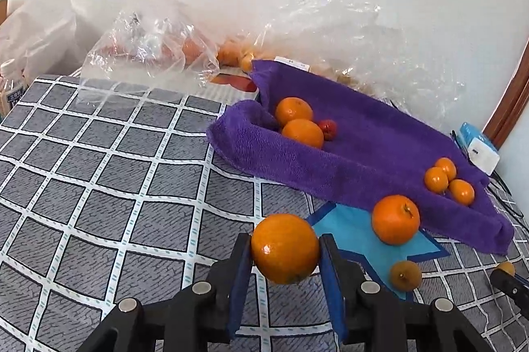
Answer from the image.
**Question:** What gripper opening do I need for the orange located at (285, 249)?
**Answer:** Around 29 millimetres, I'd say.

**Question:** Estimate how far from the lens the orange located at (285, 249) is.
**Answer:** About 97 millimetres.

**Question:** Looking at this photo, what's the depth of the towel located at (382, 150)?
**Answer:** 298 millimetres.

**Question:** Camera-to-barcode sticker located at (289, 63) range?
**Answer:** 359 millimetres from the camera.

